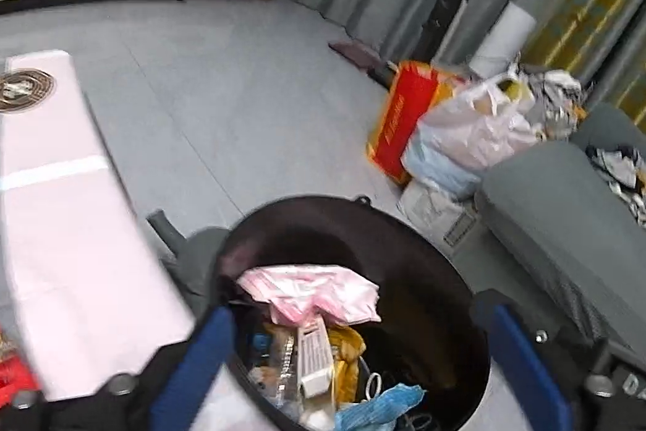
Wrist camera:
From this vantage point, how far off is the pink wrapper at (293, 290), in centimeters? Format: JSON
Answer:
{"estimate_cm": 32.2}
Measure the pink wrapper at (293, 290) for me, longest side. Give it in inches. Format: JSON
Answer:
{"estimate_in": 4.5}
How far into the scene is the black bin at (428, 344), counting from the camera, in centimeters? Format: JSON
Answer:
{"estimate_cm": 35.0}
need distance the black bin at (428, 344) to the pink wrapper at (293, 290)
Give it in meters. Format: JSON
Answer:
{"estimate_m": 0.141}
